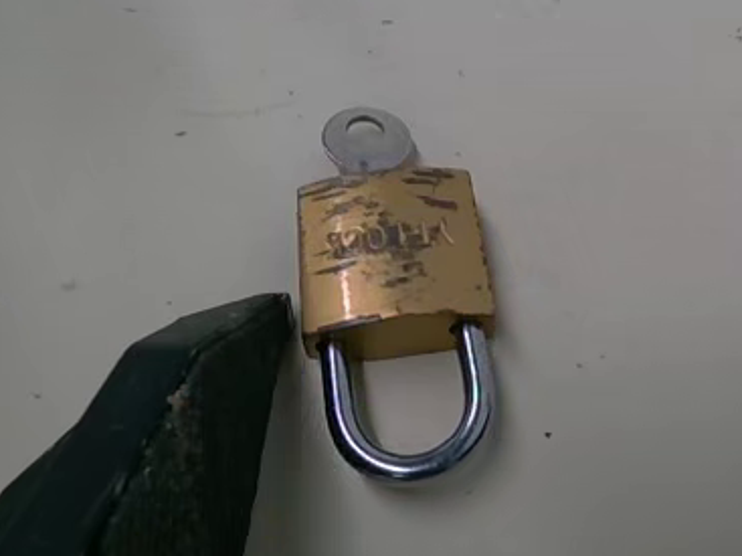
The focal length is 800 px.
### the padlock, width
A rough figure will do. Tell me briefly.
Maybe 23 mm.

